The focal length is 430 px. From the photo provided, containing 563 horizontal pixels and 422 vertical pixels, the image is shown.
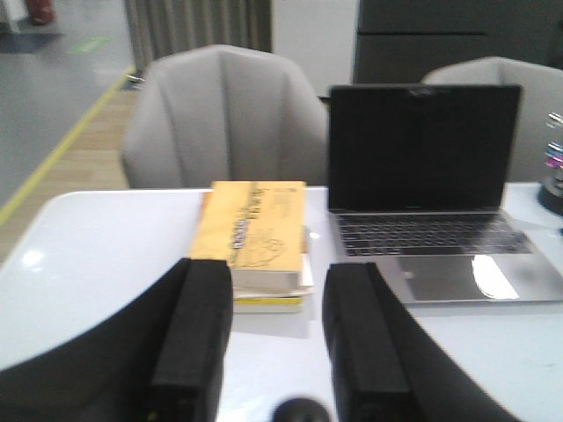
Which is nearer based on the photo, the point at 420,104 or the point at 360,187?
the point at 420,104

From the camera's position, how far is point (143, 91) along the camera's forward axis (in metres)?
0.973

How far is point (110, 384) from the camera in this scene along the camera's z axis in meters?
0.063

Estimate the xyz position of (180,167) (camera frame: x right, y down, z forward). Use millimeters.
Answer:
(-242, -57, 1030)

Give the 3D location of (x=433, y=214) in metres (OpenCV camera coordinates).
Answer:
(0.252, 0.038, 0.724)

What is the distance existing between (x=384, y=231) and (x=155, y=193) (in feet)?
1.335

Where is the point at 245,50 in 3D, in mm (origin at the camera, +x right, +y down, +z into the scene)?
(-87, -340, 1044)

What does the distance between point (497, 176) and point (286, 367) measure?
47.8 cm

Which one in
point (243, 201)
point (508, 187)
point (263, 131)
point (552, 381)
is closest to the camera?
point (552, 381)

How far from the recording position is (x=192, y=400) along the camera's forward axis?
0.243ft

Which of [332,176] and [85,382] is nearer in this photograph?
[85,382]

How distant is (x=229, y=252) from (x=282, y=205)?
125 millimetres

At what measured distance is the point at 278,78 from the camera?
1.015 metres

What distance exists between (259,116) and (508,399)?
0.763 metres

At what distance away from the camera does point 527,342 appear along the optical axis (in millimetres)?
513

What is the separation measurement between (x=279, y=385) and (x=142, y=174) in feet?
2.010

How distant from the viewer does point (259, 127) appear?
1045mm

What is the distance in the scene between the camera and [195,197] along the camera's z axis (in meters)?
0.773

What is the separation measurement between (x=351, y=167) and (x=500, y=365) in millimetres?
342

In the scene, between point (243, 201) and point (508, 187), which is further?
point (508, 187)

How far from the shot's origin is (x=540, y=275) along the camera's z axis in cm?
60.0

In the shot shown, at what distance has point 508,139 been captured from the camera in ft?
2.280

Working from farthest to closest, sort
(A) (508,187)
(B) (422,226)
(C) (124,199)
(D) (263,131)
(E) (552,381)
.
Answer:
(D) (263,131), (A) (508,187), (C) (124,199), (B) (422,226), (E) (552,381)
